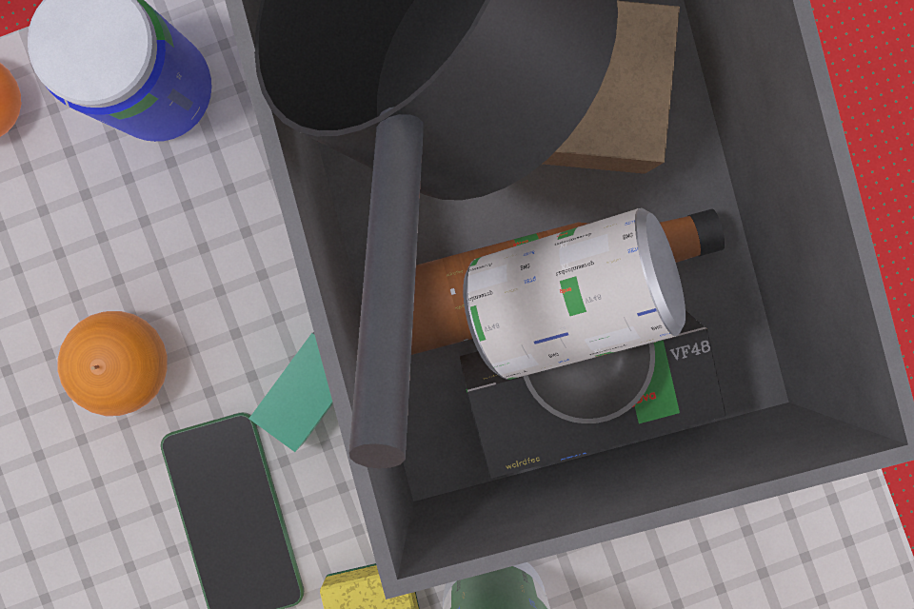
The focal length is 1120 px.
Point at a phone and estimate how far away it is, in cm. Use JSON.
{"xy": [232, 515], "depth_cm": 81.3}
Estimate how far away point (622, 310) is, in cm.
60.1
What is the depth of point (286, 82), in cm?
60.2
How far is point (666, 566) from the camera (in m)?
0.82
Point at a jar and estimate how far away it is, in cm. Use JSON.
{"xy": [120, 66], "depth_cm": 66.2}
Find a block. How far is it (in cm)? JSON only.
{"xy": [296, 399], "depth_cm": 77.7}
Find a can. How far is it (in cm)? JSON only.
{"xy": [574, 295], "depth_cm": 60.6}
